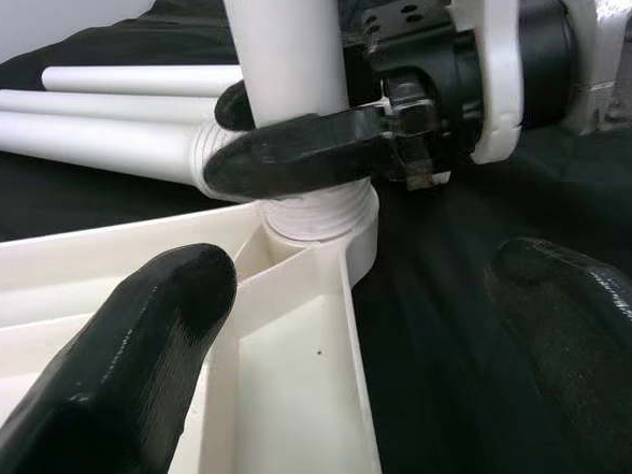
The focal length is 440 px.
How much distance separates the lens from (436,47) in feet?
0.475

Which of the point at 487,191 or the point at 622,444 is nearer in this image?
the point at 622,444

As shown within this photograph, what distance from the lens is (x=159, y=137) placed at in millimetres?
279

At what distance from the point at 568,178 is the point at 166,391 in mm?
267

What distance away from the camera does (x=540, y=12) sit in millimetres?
145

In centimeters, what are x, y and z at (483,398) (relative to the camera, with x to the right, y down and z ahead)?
(6.7, 6.5, 17.4)

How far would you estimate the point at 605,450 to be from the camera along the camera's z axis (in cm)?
6.6

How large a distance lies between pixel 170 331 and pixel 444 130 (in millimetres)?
120

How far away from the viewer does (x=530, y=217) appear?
0.241m

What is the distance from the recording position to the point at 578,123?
158 millimetres

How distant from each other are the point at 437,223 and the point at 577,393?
0.590ft

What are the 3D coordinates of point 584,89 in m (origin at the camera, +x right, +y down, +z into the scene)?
(0.093, -0.051, 0.148)

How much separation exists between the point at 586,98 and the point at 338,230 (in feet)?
0.351

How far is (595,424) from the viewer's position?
68mm

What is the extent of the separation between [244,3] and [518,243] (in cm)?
11.8

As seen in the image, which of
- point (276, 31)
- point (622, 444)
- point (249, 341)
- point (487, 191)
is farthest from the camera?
point (487, 191)

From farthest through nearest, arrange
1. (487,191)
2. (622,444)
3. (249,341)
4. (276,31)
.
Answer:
(487,191) → (249,341) → (276,31) → (622,444)

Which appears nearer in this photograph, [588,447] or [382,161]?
[588,447]

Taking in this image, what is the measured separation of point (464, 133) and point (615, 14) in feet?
0.185

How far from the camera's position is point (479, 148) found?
15.9 centimetres

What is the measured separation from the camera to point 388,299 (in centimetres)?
21.7

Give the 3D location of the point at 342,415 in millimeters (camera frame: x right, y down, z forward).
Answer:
(10, 69, 168)

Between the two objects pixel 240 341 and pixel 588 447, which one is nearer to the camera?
pixel 588 447
